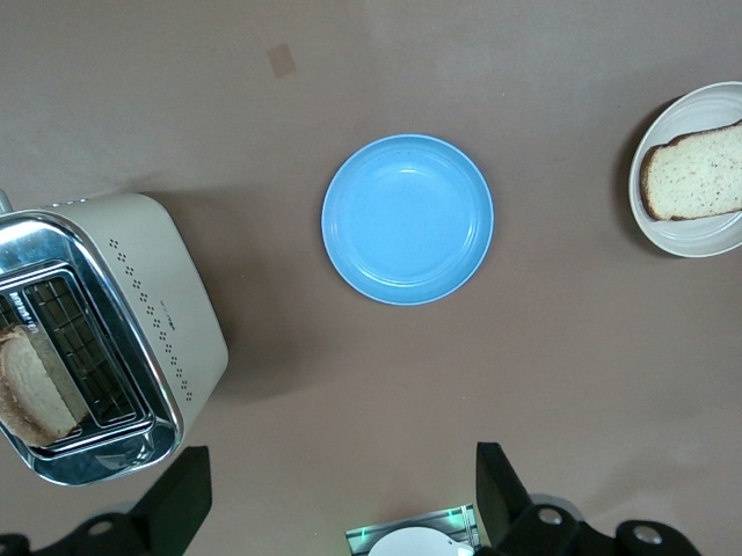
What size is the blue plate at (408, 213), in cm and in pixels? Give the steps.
True size: about 19.7 cm
Opposite edges: (346, 280), (467, 159)
Size in pixels = sqrt((467 - 346)^2 + (280 - 159)^2) = 171 px
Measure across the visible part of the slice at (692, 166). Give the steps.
True size: about 10.0 cm
Opposite edges: (687, 134), (701, 216)
Size in pixels = sqrt((701 - 687)^2 + (216 - 134)^2) = 83 px
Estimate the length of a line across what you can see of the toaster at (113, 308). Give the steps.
True size: about 27.1 cm
Opposite edges: (113, 196), (113, 477)
Size in pixels = 477 - 196 = 281 px
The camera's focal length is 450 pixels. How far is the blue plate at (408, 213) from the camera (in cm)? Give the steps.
Depth = focal length * true size / size in pixels = 450 * 19.7 / 171 = 51.8 cm
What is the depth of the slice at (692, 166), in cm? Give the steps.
Depth = focal length * true size / size in pixels = 450 * 10.0 / 83 = 54.2 cm
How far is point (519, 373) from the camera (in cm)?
60.7
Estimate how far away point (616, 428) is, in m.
0.639
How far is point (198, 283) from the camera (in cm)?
52.4
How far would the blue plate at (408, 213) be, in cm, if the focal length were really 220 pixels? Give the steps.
Depth = focal length * true size / size in pixels = 220 * 19.7 / 171 = 25.3 cm
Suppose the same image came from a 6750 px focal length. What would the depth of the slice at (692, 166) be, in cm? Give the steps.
Depth = focal length * true size / size in pixels = 6750 * 10.0 / 83 = 813.3 cm
